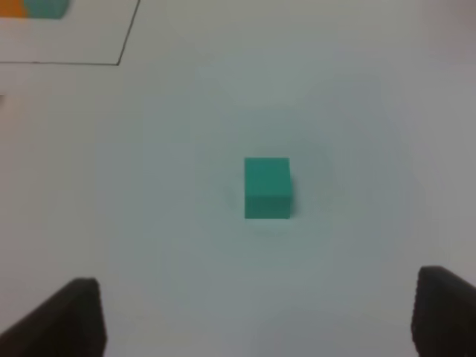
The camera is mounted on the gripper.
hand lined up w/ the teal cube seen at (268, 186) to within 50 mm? no
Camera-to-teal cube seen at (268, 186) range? around 385 mm
